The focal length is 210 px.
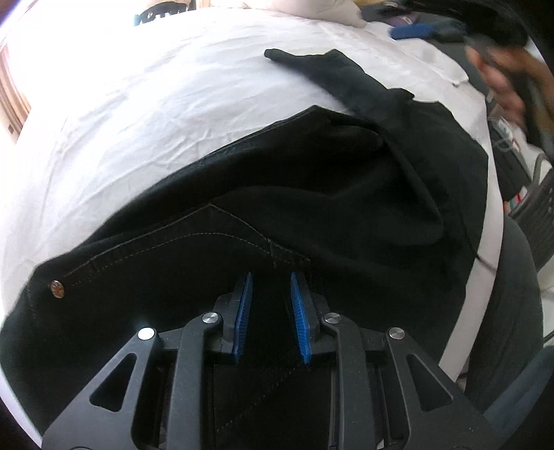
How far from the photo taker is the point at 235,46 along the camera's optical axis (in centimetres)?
41.0

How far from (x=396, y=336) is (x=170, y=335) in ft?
0.291

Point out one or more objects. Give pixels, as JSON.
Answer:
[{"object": "white bed sheet", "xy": [138, 103]}, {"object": "metal button", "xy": [57, 289]}]

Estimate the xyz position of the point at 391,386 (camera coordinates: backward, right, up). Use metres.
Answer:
(-0.046, 0.039, -0.053)

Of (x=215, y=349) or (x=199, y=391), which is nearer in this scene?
(x=199, y=391)

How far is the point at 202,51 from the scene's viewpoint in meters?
0.387

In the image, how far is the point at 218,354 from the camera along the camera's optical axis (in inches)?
2.53

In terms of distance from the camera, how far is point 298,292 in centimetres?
9.8

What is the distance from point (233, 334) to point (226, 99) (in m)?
0.322

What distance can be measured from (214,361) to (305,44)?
756 mm

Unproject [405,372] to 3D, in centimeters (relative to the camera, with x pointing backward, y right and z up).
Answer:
(-4.5, 4.3, -4.7)

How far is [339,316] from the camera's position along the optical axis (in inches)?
3.10

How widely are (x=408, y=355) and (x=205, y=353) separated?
0.233 feet

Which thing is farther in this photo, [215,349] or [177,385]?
[215,349]

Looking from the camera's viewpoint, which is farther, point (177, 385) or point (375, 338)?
point (375, 338)

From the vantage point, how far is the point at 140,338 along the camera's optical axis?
2.42 inches

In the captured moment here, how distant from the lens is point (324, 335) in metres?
0.073

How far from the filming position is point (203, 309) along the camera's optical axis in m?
0.117
